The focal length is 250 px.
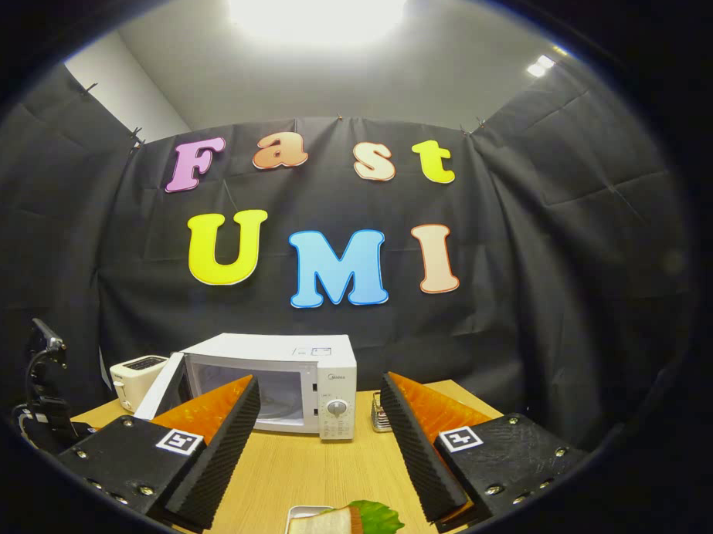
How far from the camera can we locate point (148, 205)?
752 mm

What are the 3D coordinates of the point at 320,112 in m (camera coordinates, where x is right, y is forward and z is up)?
(-0.274, 1.901, 1.672)

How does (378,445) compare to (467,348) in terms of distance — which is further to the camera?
(467,348)

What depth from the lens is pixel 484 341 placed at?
2.878ft

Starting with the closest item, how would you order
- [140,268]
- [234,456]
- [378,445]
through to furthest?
[234,456] → [378,445] → [140,268]

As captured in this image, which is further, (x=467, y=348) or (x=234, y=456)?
(x=467, y=348)

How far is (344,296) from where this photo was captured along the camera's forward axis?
0.866 metres

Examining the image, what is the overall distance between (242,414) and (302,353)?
0.463 meters

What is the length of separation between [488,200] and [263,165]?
0.994 m

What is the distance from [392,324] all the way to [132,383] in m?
0.860

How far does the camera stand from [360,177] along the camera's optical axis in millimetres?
961

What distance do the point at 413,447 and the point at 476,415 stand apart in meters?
0.035

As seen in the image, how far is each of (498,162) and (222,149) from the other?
1254mm

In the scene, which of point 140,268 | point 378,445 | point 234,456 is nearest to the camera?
point 234,456

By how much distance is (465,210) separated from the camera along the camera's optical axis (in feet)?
3.249

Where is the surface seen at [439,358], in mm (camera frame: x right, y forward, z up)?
(332, 862, -393)

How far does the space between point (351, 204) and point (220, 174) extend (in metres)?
0.570

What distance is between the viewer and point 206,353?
1.488ft

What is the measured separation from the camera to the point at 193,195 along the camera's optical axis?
0.812m

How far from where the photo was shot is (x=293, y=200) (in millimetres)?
892

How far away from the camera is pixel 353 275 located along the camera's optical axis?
88.3 cm

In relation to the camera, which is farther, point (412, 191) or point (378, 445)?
point (412, 191)

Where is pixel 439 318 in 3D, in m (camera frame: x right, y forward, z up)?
(0.322, 0.895, -0.218)
